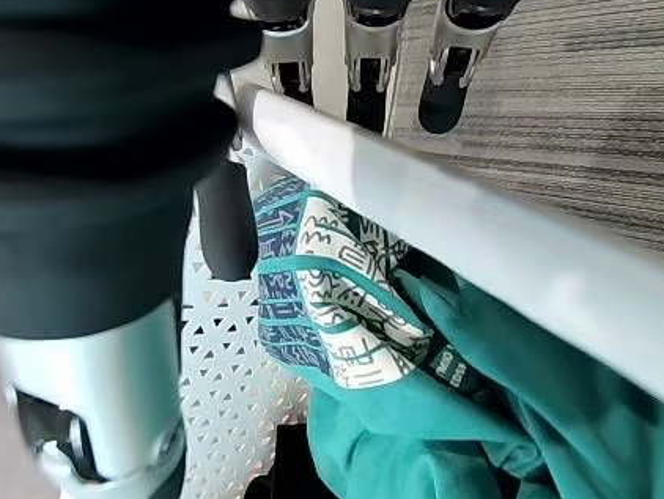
Is the distance from the camera to the point at 214,251 smaller than the distance from the camera to the point at 614,189?
yes
I'd like to know which is nearer the camera: the point at 403,397 or the point at 518,126.
point at 403,397
What distance is the point at 441,421 from the camera at, in m? Just the number.
0.158
For this image, is the point at 158,114 less than 0.04 metres away from the camera?
no
Work out how far the point at 128,243 is from the camera's viewpoint. I need it in m. Just the number.
0.062
The point at 441,421 to the point at 158,114, how far, in m? Just the number.
0.134
